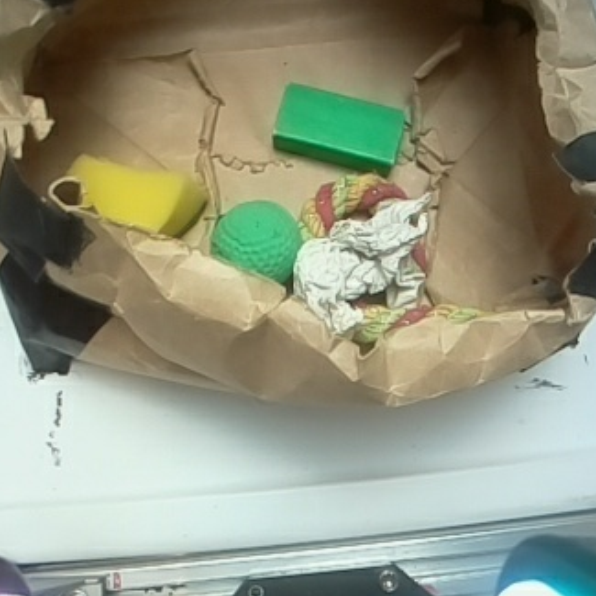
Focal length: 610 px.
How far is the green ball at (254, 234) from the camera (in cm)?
27.3
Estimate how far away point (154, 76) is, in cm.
31.0
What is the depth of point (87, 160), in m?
0.28
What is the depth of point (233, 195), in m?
0.30
